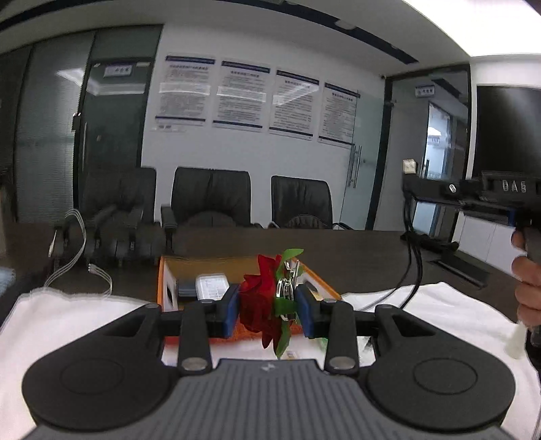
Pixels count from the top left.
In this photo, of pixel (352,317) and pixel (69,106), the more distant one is pixel (69,106).
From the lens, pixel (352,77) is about 2.9 meters away.
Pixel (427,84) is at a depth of 2.5 meters.
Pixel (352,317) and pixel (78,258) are 0.7 meters apart.
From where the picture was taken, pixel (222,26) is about 2.3 meters away.
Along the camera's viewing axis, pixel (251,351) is 0.4 meters out.
